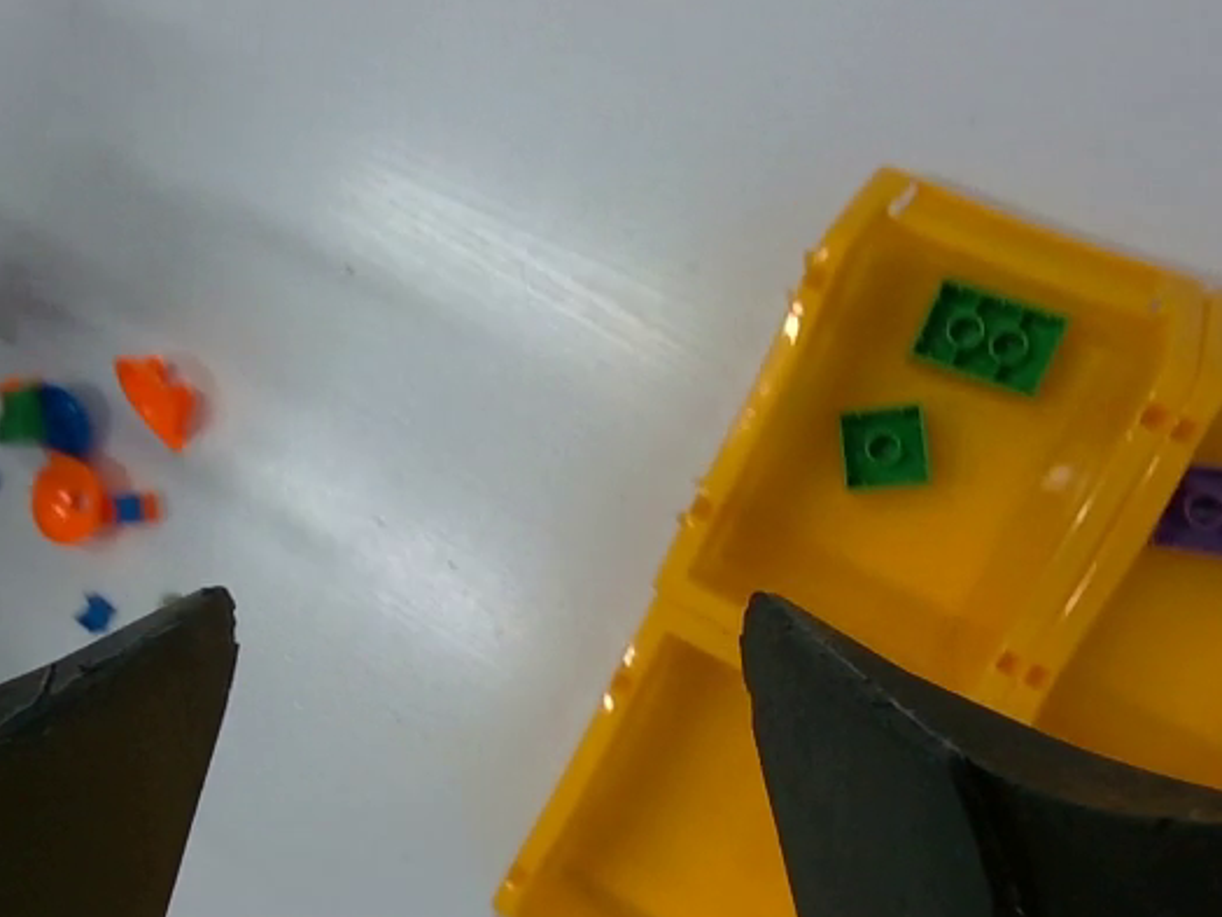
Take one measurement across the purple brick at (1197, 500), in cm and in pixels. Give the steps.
Real size ~ 3.3 cm
Opposite edges: (1197, 465), (1197, 556)
Size in pixels = 556 - 465 = 91 px
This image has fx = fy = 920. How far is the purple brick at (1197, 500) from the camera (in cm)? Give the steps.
Depth = focal length * real size / size in pixels = 920 * 3.3 / 91 = 33.4 cm
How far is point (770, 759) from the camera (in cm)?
13.2
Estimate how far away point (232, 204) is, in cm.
47.7
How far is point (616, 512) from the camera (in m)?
0.415
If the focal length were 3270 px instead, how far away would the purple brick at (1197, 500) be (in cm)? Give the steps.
Depth = focal length * real size / size in pixels = 3270 * 3.3 / 91 = 118.6 cm
